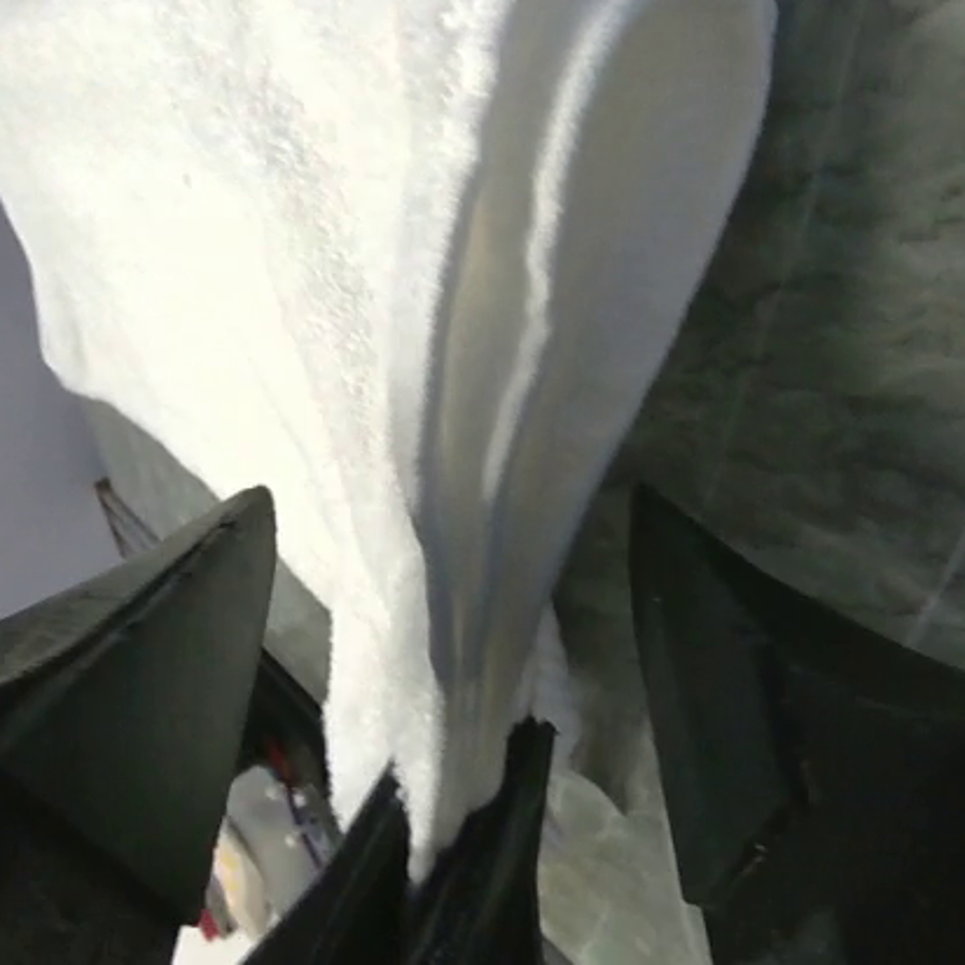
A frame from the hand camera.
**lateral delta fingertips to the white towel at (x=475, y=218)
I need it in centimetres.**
0.5 right

